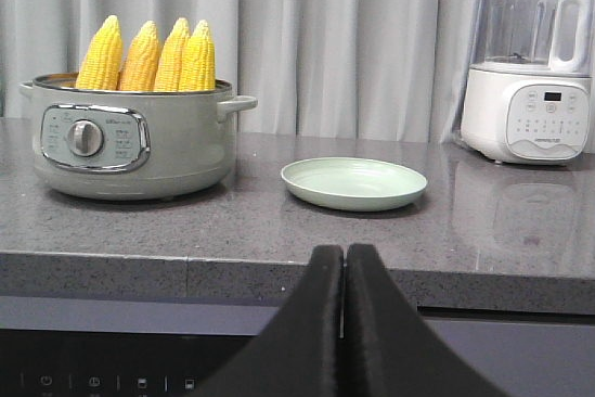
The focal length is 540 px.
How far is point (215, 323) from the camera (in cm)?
53.7
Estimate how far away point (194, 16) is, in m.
1.079
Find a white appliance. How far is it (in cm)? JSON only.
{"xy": [526, 110], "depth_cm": 92.3}
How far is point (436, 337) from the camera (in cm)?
8.1
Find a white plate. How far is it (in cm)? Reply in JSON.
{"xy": [345, 183], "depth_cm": 76.1}
